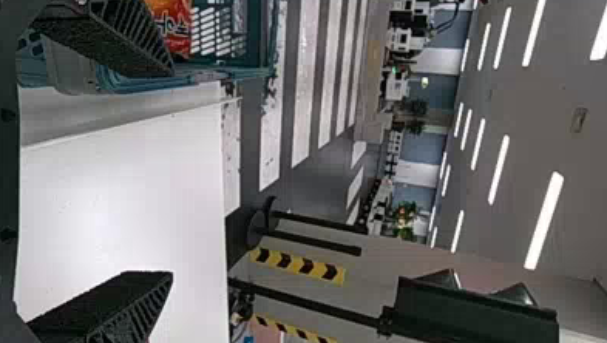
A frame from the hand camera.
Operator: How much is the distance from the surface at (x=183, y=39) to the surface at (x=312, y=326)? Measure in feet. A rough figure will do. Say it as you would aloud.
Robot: Nine feet.
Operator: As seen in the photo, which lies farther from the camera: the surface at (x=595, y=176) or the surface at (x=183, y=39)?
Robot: The surface at (x=595, y=176).
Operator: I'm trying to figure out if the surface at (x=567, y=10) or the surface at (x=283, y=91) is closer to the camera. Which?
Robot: The surface at (x=283, y=91).
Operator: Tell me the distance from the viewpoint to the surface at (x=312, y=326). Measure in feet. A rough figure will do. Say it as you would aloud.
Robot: Nine feet.
